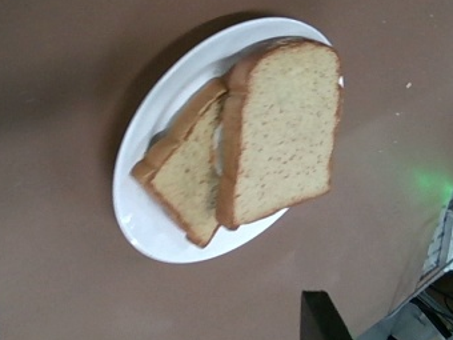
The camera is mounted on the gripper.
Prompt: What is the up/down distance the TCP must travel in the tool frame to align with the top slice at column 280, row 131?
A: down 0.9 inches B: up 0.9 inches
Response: B: up 0.9 inches

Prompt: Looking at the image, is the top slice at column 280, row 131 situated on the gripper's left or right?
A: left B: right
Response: B: right

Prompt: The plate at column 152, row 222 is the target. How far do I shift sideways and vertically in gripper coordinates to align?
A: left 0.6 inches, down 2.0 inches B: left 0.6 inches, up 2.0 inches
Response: A: left 0.6 inches, down 2.0 inches

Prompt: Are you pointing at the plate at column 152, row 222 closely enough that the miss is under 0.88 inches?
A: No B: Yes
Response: A: No

